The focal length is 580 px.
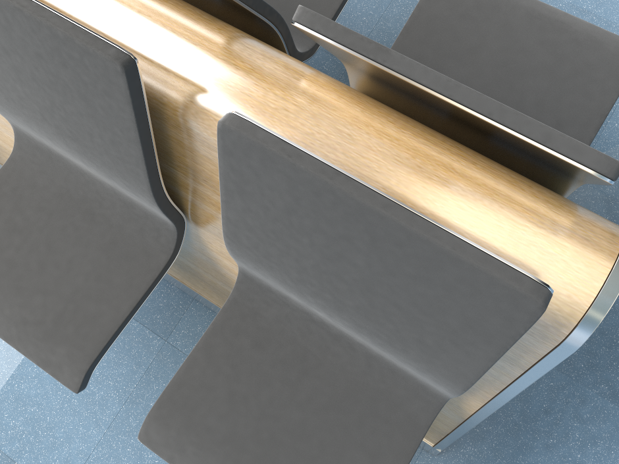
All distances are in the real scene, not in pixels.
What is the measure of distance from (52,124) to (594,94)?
3.66 ft

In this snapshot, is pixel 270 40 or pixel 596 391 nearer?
pixel 270 40

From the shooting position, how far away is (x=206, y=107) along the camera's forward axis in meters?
0.94

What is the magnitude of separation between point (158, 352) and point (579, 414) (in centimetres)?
112

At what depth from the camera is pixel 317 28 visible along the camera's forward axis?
82 centimetres

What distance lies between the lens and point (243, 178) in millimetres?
864

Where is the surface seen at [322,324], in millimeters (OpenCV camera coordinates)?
(27, 185, 1173)

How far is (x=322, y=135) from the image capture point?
0.89 m

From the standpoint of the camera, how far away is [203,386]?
120 centimetres

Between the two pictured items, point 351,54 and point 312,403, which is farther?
point 312,403

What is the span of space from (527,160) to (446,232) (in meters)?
0.42

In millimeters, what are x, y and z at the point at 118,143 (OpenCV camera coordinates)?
(-329, -153, 1011)

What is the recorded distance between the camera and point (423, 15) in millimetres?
1351

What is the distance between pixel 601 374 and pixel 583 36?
835 mm

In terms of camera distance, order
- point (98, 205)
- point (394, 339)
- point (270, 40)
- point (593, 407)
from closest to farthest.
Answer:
point (394, 339)
point (270, 40)
point (98, 205)
point (593, 407)

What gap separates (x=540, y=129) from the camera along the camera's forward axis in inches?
29.1

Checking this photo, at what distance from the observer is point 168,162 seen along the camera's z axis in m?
1.12

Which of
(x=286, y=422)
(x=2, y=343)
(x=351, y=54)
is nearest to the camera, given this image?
(x=351, y=54)

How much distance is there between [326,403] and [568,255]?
587mm

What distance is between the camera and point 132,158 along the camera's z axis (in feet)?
3.36

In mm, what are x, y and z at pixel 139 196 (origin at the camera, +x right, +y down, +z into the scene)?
(-335, -70, 1154)

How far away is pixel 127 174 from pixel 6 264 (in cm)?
45

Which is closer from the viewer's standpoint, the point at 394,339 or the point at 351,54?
the point at 351,54
